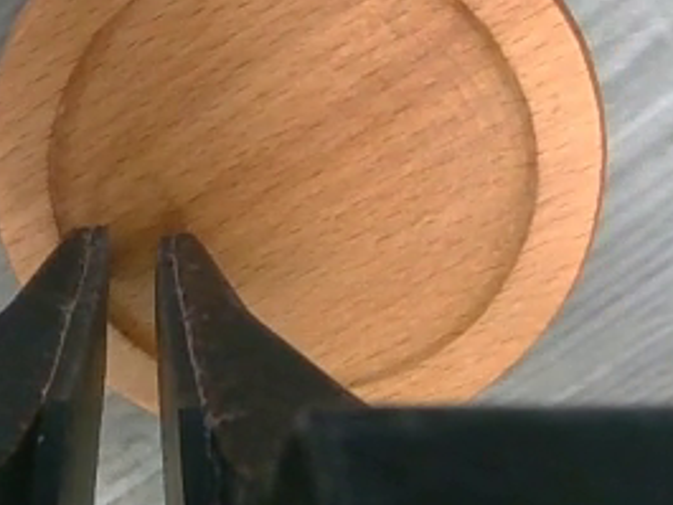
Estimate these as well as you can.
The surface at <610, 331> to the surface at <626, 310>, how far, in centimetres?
About 0.4 centimetres.
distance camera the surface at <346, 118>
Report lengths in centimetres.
It's roughly 14.4 centimetres from the lens.
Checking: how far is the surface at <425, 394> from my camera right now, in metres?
The camera is 0.160 metres from the surface at <425, 394>.
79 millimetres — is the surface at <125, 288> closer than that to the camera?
No
